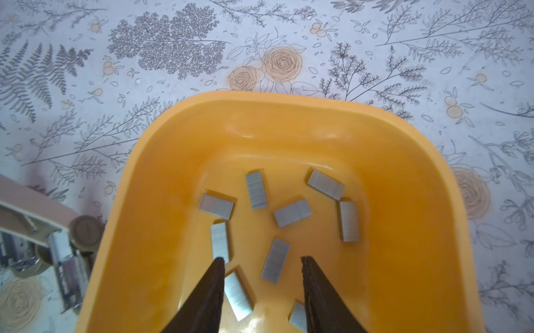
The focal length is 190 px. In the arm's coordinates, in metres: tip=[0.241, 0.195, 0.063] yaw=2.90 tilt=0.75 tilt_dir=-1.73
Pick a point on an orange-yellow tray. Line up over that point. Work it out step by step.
Orange-yellow tray: pixel (405, 161)
Where the gripper would land: (266, 253)
Offset right in the image ≈ 0.079 m
Offset up in the image ≈ 0.049 m
Image right, in the arm's axes = (cos(yaw), sin(yaw)) = (cos(2.90), sin(2.90)) = (-0.971, 0.239)
Image up, in the arm's axes = (-sin(yaw), cos(yaw)) = (-0.239, -0.971)
Move = offset right · image right + offset up · image up = 0.079 · (-0.971, 0.239) + 0.049 · (-0.239, -0.971) = (-0.088, -0.029) m
Goal = tip + move = (0.241, 0.195) + (-0.088, -0.029) = (0.153, 0.166) m
Distance to move = √((-0.088)² + (-0.029)²) = 0.093 m
Lined up before moving (within 0.02 m)? 0.093 ≥ 0.02, so no
